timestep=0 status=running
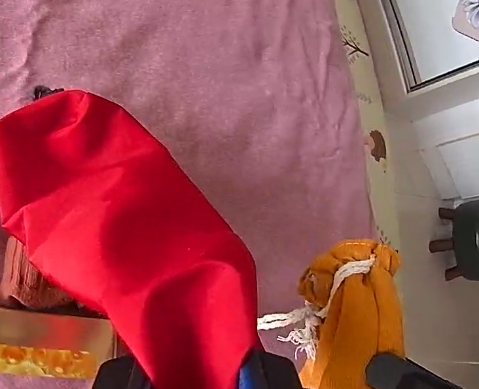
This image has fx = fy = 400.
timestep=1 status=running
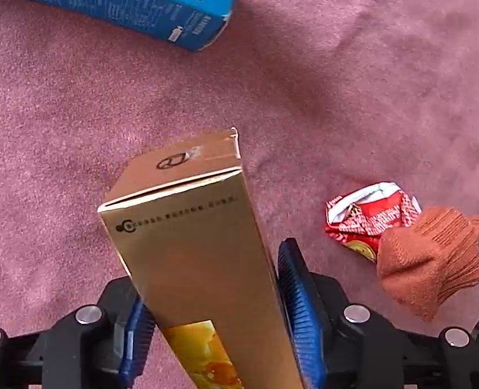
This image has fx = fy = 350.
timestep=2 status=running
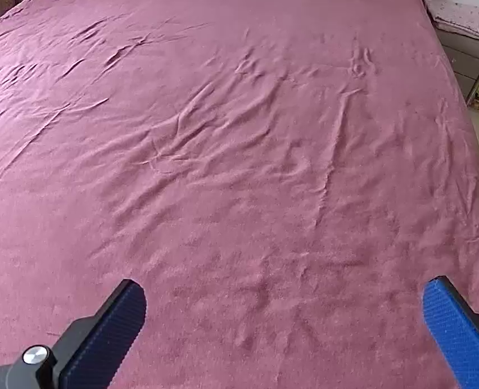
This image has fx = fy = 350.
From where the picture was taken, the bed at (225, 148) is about 65.2 cm away.
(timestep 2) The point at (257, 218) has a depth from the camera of 55.4 cm.
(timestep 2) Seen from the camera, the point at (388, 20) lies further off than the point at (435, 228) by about 58.5 cm.
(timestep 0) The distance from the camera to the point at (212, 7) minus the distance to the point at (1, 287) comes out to 14.8 cm.
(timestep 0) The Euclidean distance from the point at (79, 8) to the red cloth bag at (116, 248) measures 25.3 cm.
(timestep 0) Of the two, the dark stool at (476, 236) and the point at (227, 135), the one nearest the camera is the point at (227, 135).
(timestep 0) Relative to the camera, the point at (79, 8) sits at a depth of 27.6 cm.
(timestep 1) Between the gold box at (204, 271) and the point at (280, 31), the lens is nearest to the gold box at (204, 271).
